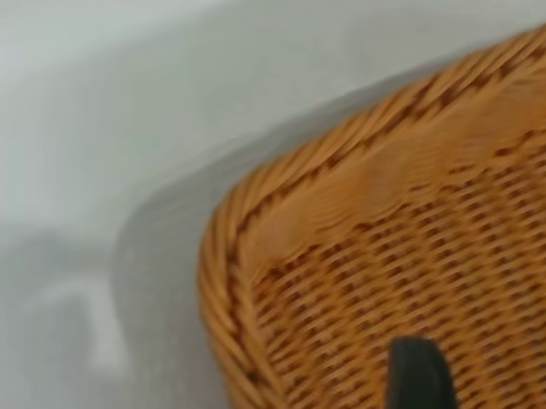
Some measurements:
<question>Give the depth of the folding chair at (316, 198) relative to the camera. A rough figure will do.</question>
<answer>This photo doesn't show any folding chair.</answer>
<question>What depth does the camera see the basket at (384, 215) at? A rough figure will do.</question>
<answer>About 32 centimeters from the camera.</answer>
